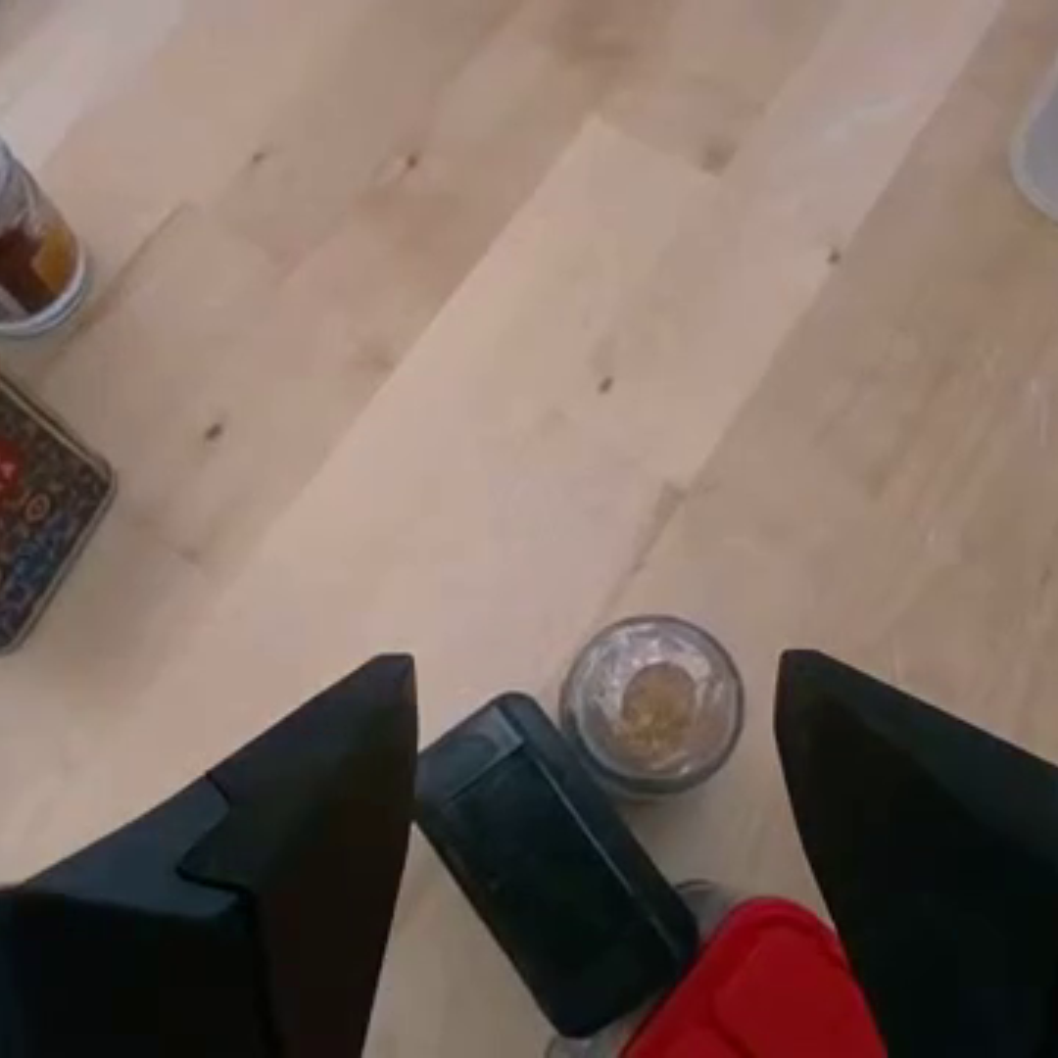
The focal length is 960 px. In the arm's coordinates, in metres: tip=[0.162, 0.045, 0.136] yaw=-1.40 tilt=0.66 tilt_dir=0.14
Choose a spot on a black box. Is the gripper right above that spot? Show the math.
Black box: at (548, 865)
Where the gripper would land: (544, 758)
Offset right in the picture ≈ 0.001 m
Offset up in the picture ≈ -0.018 m
Picture right, in the arm's axes = (cos(yaw), sin(yaw)) = (cos(-1.40), sin(-1.40)) = (0.170, -0.985)
Picture up, in the arm's axes = (-sin(yaw), cos(yaw)) = (0.985, 0.170)
Move = offset right × picture right + offset up × picture up = 0.001 × (0.170, -0.985) + (-0.018) × (0.985, 0.170) = (-0.018, -0.004) m
Goal = tip + move = (0.162, 0.045) + (-0.018, -0.004) = (0.144, 0.041) m
Length of the move = √((-0.018)² + (-0.004)²) = 0.018 m
Lined up (within 0.02 m)? 0.018 < 0.02, so yes
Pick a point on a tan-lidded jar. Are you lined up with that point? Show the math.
Tan-lidded jar: at (656, 700)
Where the gripper would land: (544, 758)
Offset right in the picture ≈ 0.026 m
Offset up in the picture ≈ 0.015 m
Picture right, in the arm's axes = (cos(yaw), sin(yaw)) = (cos(-1.40), sin(-1.40)) = (0.170, -0.985)
Picture up, in the arm's axes = (-sin(yaw), cos(yaw)) = (0.985, 0.170)
Move = offset right × picture right + offset up × picture up = 0.026 × (0.170, -0.985) + 0.015 × (0.985, 0.170) = (0.019, -0.023) m
Goal = tip + move = (0.162, 0.045) + (0.019, -0.023) = (0.181, 0.022) m
Length of the move = √(0.019² + (-0.023)²) = 0.030 m
Lined up (within 0.02 m)? 0.030 ≥ 0.02, so no
